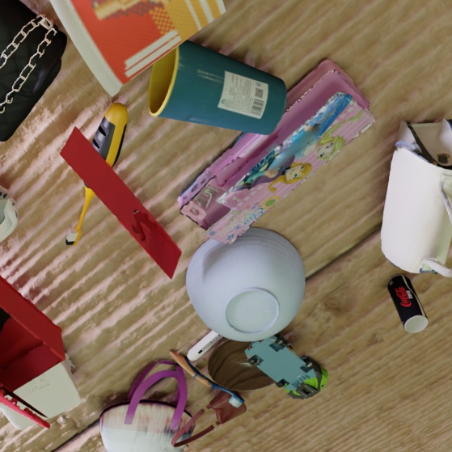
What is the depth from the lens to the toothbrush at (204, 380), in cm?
103.5
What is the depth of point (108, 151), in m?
0.782
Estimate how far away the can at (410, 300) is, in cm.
96.1
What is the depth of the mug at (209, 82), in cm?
72.4
